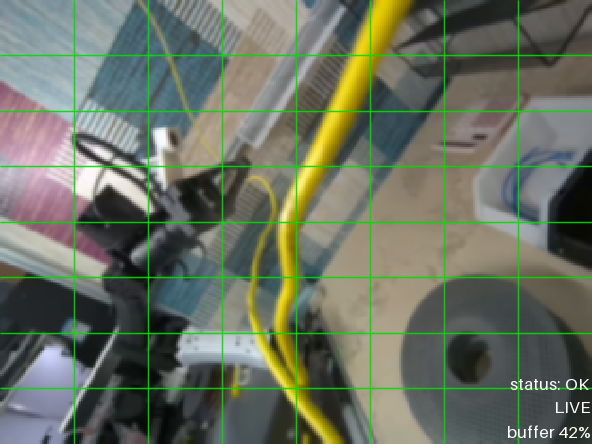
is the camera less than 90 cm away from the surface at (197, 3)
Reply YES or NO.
YES.
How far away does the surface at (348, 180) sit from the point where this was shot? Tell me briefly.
About 87.1 cm from the camera.
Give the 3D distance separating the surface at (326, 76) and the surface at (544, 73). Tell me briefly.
Around 46.8 cm.
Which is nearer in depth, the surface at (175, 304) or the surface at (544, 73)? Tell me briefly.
The surface at (544, 73) is in front.
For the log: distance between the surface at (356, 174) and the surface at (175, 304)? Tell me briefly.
They're about 64.5 cm apart.
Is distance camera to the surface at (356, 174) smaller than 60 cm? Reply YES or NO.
NO.
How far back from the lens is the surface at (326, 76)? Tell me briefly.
The camera is 76.7 cm from the surface at (326, 76).
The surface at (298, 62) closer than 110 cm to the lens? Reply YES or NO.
YES.
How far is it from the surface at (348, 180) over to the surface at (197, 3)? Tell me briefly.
I'd say 56.1 cm.
